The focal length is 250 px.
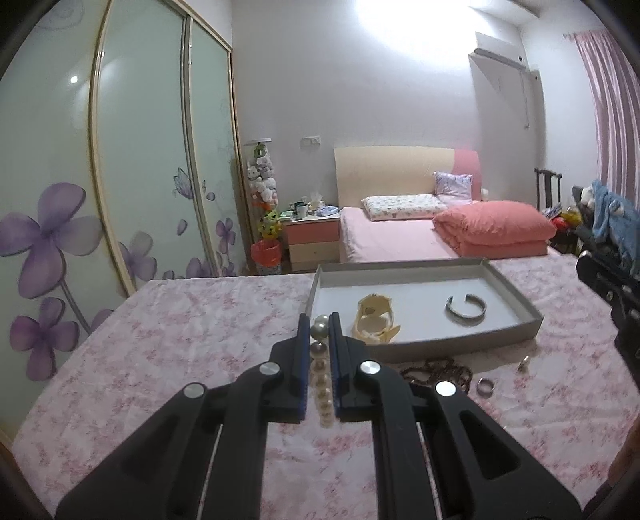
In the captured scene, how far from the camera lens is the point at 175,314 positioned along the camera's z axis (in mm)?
388

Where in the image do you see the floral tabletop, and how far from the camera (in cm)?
(180, 340), 32.0 cm

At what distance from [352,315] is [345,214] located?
1.738 m

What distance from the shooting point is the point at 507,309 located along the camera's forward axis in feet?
0.996

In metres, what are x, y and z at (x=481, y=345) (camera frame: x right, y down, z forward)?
(0.197, 0.102, 0.240)

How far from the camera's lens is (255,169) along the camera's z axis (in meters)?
1.984

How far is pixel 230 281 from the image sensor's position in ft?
1.620

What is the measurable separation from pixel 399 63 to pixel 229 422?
2.678 meters

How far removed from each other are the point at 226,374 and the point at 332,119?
224.9 centimetres

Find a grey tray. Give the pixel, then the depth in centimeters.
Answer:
[516, 298], 29.3 centimeters

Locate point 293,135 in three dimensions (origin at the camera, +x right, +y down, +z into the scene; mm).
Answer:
(-242, -1159, 2046)

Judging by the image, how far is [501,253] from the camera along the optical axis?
3.520ft

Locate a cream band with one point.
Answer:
[374,318]

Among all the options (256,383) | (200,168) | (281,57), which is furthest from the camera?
(281,57)

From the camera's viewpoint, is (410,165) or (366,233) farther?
(410,165)

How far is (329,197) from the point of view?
2263 millimetres

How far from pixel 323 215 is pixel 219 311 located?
1741 mm

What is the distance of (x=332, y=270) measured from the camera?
0.445m

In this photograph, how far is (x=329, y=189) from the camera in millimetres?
2236

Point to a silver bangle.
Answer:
[466, 310]

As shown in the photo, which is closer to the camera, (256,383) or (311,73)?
(256,383)
